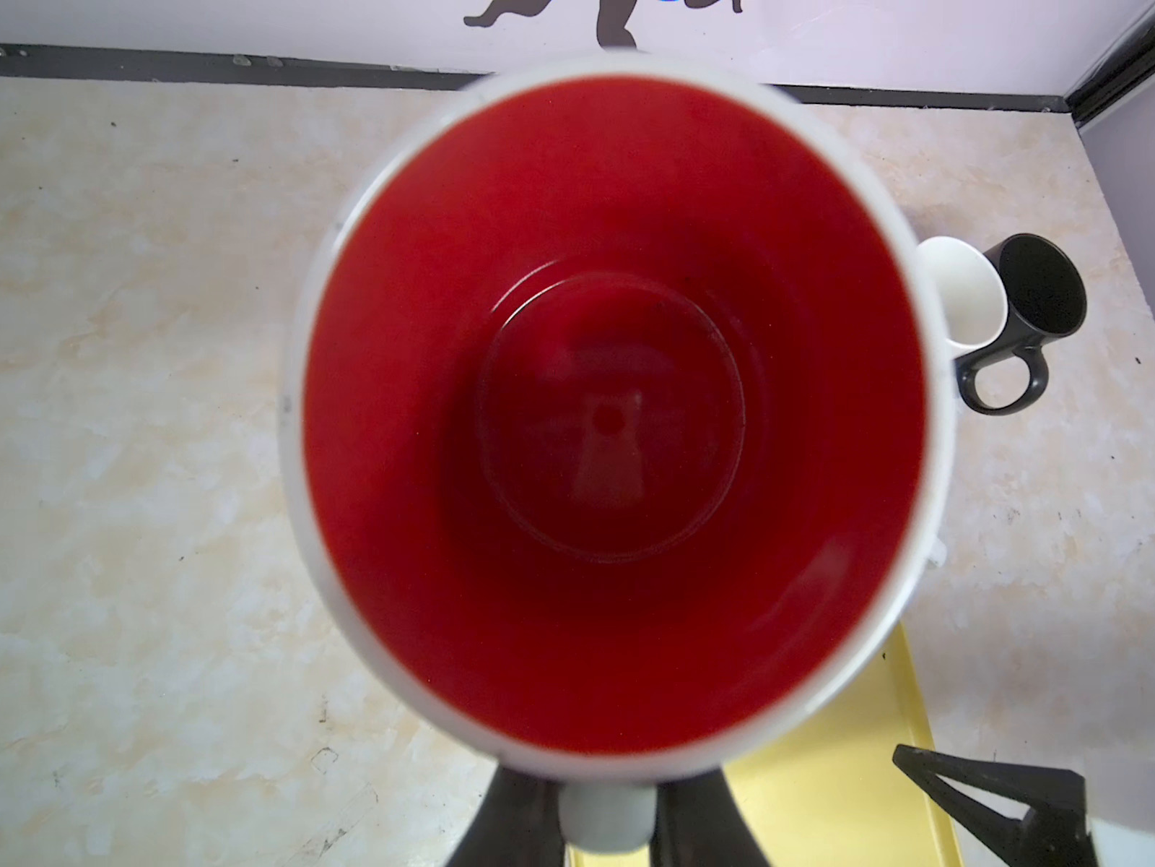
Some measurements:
Prompt: In pixel coordinates where y counts downward from the top row, which of the red-lined mug located at 715,519 or the black mug located at 1047,299 has the larger y value?
Response: the red-lined mug

Prompt: Listing them left to right as the camera sees them, which should I name first, the black mug located at 1047,299 or the red-lined mug located at 715,519?
Response: the red-lined mug

Prompt: Pick the item nearer the photo's right edge: the red-lined mug located at 715,519 or the black mug located at 1047,299?
Response: the black mug

